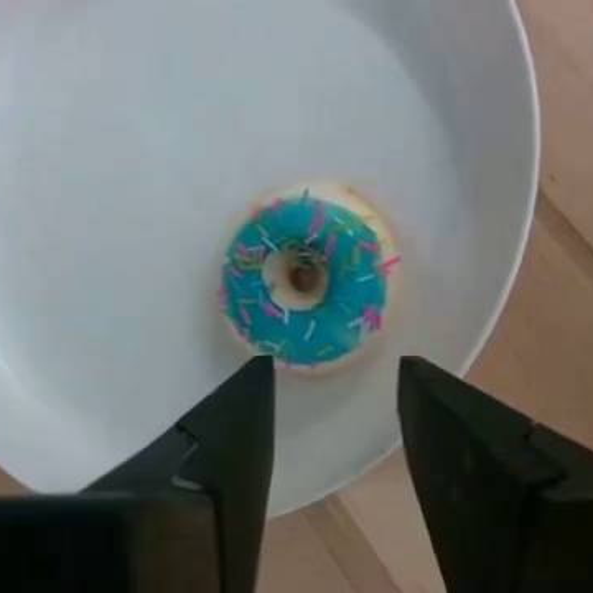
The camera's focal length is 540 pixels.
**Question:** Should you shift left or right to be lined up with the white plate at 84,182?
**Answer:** left

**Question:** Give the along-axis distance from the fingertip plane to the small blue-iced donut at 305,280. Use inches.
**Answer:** 1.3

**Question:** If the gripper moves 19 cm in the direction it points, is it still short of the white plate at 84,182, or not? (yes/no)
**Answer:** no

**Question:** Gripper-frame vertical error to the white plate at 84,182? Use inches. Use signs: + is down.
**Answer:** -1.1

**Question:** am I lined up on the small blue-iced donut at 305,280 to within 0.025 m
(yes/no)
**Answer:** yes

